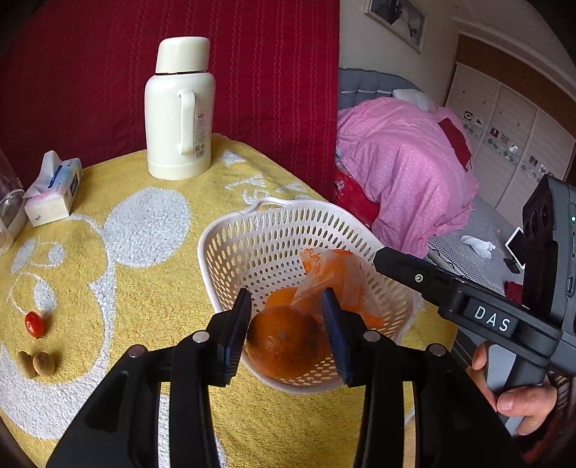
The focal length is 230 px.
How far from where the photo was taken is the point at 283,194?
362mm

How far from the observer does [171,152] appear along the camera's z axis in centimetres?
31.3

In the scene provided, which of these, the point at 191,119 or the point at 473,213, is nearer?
the point at 191,119

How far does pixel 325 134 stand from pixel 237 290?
1.09 meters

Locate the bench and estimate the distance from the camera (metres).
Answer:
[142,306], 0.183 metres

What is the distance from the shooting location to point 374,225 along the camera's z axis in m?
1.08

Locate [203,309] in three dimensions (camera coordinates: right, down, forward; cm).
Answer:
(-8.3, 7.4, 20.0)

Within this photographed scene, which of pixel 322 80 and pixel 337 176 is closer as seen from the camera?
pixel 322 80

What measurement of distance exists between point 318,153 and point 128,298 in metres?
1.11

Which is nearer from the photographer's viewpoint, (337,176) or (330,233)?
(330,233)

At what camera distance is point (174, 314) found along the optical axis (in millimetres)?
188

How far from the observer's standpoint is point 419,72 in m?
1.67

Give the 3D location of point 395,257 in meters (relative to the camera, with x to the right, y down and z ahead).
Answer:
(0.073, 0.015, 0.139)

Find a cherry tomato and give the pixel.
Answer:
[33,324]

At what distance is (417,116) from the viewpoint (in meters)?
1.11

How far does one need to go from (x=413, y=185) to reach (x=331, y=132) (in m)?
0.52

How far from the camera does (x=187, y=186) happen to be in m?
0.33

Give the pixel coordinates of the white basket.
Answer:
[230, 251]

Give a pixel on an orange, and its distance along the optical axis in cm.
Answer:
(285, 342), 9.1 cm

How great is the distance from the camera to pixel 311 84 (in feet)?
3.02

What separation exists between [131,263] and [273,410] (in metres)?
0.21
